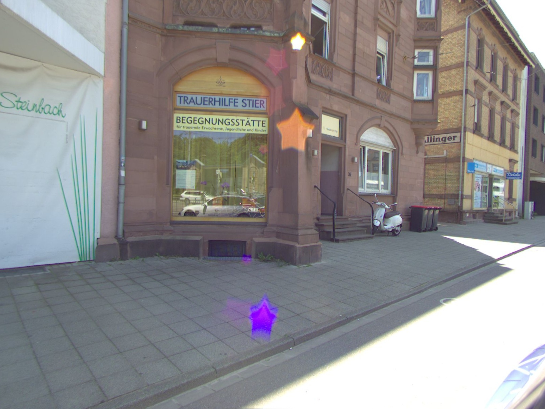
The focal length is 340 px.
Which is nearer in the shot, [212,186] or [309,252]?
[309,252]

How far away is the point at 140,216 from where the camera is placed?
6.65 metres

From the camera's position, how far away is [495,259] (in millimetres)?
8877

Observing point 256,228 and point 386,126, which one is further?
point 386,126

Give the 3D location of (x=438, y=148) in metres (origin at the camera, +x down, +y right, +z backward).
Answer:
(-3.27, 10.07, -21.20)

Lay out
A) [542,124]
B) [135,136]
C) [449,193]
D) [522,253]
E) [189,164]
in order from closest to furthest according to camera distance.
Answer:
[135,136] → [189,164] → [522,253] → [449,193] → [542,124]

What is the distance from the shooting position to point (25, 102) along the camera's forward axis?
5.20 meters

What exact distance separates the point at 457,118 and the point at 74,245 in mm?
21234

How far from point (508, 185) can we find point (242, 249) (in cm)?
2642

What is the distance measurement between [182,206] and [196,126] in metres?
1.77

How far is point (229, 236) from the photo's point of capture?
706cm

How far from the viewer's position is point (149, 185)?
6757 mm

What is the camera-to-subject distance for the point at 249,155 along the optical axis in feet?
25.5

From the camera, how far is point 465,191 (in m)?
20.2

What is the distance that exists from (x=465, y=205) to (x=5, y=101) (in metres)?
21.6

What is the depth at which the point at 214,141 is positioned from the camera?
7740 mm

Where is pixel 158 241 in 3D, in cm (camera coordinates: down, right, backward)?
(72, -230, -670)

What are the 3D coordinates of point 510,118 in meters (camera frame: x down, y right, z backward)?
(-6.26, 17.90, -26.55)

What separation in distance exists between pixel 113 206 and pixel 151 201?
0.76 meters

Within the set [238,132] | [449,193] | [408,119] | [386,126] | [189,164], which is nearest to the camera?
[189,164]

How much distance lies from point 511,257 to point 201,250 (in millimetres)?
8382

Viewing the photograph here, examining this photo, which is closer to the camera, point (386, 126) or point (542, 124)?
point (386, 126)

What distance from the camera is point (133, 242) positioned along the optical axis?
635cm
